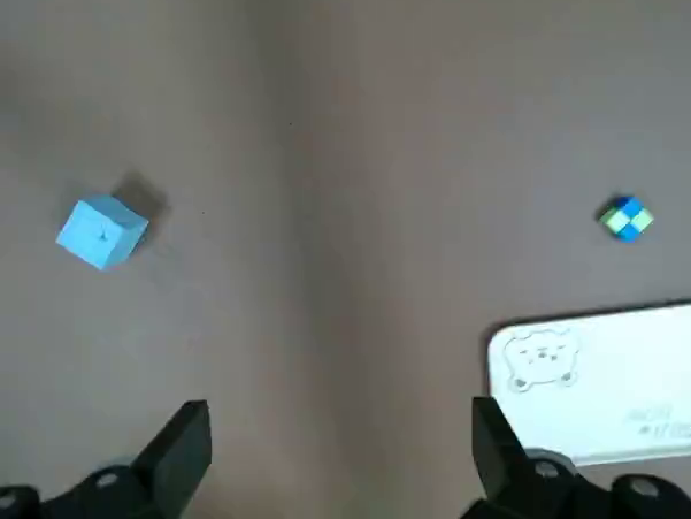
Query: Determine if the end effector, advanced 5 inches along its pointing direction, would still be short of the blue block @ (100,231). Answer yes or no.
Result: yes
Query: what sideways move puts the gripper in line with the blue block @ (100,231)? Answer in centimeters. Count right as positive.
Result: -29.2
